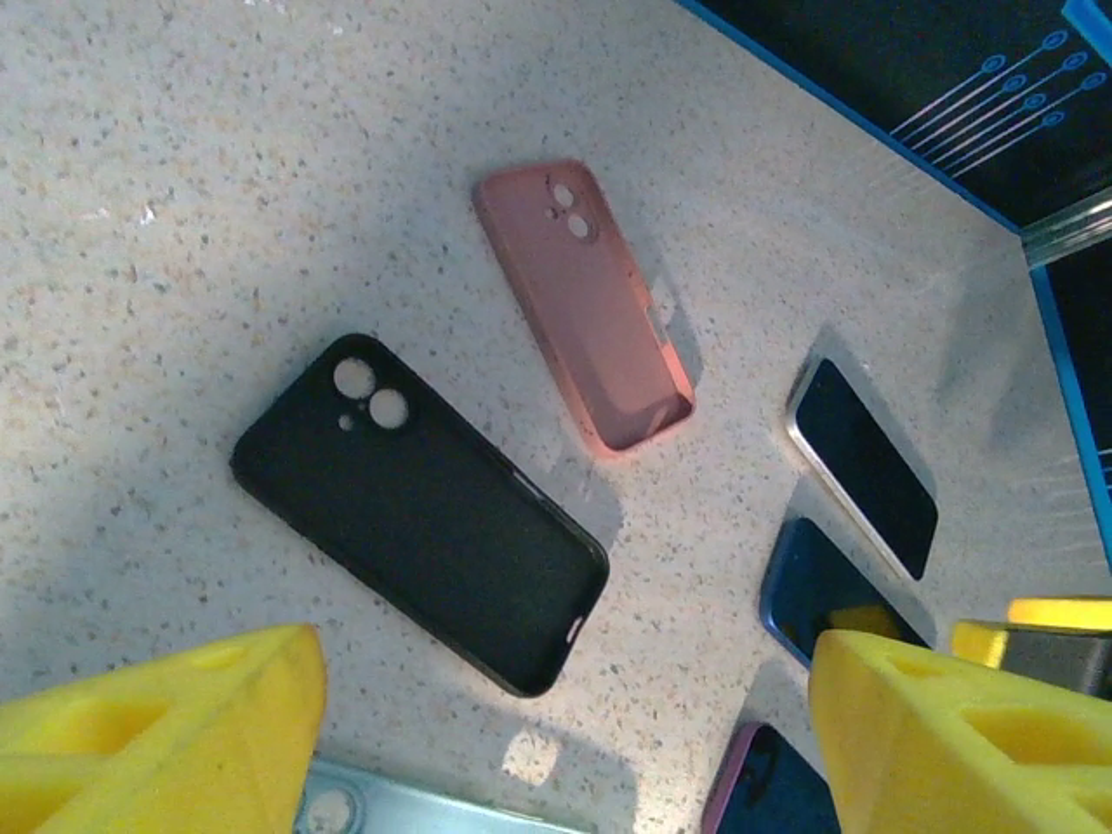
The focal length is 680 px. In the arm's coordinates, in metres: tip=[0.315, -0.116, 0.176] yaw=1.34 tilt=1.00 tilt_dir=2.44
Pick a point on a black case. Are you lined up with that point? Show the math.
Black case: at (416, 513)
Where the gripper would land if it went straight down: (275, 671)
Gap right in the image ≈ 0.043 m
Gap up in the image ≈ 0.058 m
Image right, in the arm's axes = (cos(yaw), sin(yaw)) = (cos(1.34), sin(1.34)) = (0.229, 0.973)
Image up, in the arm's axes = (-sin(yaw), cos(yaw)) = (-0.973, 0.229)
Move = gap right × image right + gap up × image up = 0.043 × (0.229, 0.973) + 0.058 × (-0.973, 0.229) = (-0.047, 0.055) m
Target = tip + move = (0.315, -0.116) + (-0.047, 0.055) = (0.268, -0.061) m
Distance to move = √((-0.047)² + 0.055²) = 0.072 m
Lined up (within 0.02 m)? 0.072 ≥ 0.02, so no
